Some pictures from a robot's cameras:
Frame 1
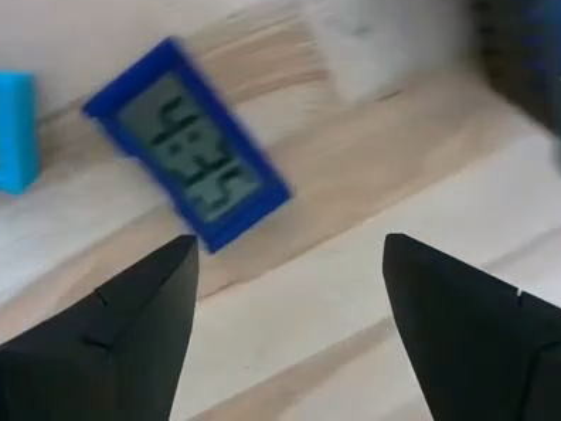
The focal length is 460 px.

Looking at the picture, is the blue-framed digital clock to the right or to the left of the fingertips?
Left
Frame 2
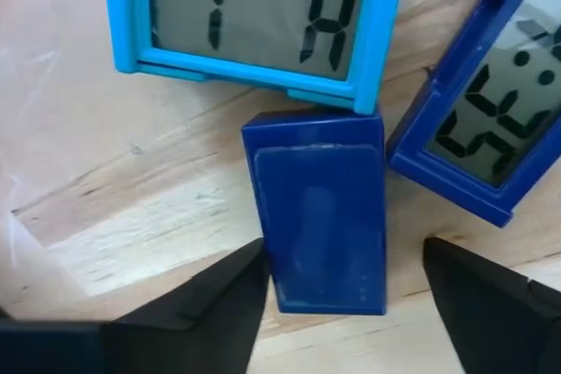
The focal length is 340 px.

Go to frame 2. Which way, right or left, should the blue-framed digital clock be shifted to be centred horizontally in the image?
Left
